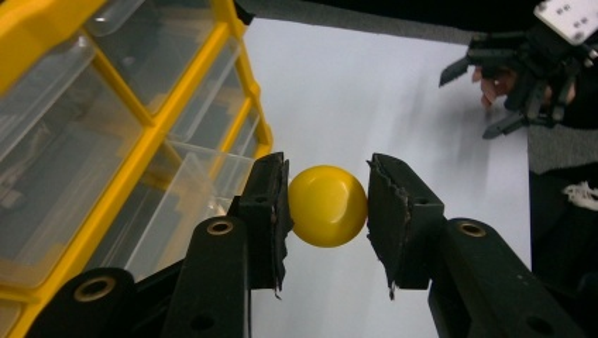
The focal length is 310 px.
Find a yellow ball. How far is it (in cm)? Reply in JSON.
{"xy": [326, 193], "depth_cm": 9.0}
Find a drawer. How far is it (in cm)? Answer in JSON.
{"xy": [66, 144], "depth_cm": 16.0}
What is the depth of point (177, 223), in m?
0.226
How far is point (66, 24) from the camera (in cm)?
13.3
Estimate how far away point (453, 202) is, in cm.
39.6
